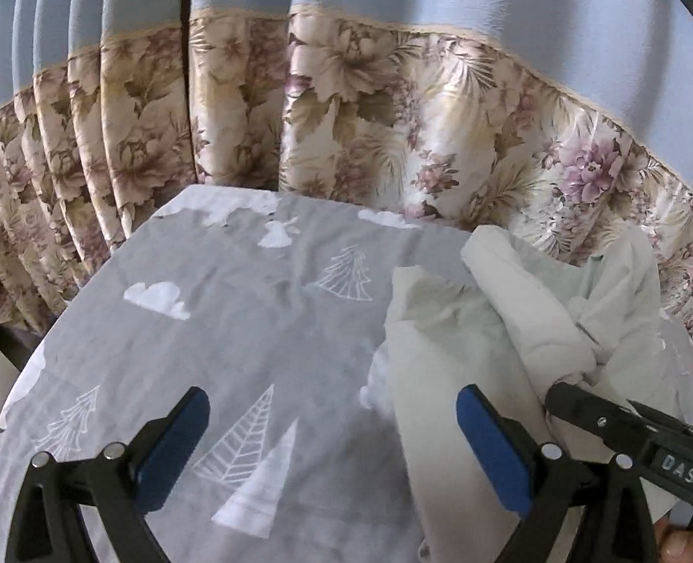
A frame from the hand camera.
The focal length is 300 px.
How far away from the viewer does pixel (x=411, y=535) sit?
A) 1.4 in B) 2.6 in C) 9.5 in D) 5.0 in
D) 5.0 in
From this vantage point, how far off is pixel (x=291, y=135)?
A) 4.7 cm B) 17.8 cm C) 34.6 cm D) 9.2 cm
C) 34.6 cm
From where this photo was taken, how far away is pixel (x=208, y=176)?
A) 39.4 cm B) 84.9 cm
A) 39.4 cm
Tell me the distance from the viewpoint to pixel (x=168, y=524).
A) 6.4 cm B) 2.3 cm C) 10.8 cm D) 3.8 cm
C) 10.8 cm
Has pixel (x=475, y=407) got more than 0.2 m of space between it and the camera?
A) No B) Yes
A) No
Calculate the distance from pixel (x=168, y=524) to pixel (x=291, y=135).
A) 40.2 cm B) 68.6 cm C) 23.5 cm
A) 40.2 cm
